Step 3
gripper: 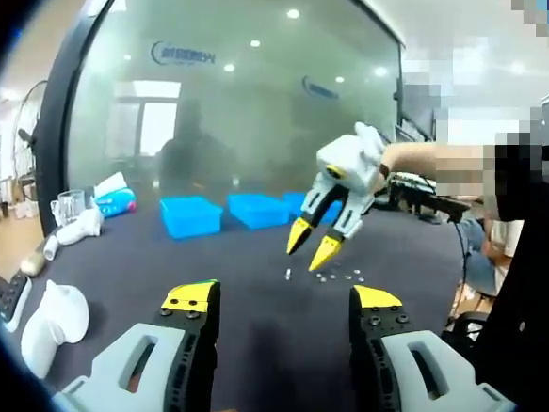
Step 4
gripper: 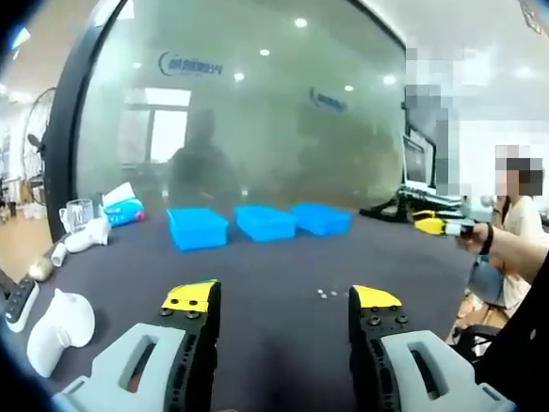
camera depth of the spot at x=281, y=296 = 0.26 m
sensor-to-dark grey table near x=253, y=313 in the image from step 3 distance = 0.20 m
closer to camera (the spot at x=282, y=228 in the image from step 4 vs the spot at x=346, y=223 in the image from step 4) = the spot at x=282, y=228 in the image from step 4
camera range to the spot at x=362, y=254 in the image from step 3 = 0.35 m
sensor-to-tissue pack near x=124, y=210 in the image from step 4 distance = 0.45 m
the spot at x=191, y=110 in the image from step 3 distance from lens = 0.57 m
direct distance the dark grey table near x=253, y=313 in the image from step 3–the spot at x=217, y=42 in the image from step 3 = 0.81 m
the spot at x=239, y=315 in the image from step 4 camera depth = 0.22 m
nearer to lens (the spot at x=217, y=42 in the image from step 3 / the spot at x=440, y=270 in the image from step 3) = the spot at x=440, y=270 in the image from step 3
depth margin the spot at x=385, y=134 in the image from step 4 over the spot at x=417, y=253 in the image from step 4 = 0.68 m
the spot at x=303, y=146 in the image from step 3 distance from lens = 0.85 m
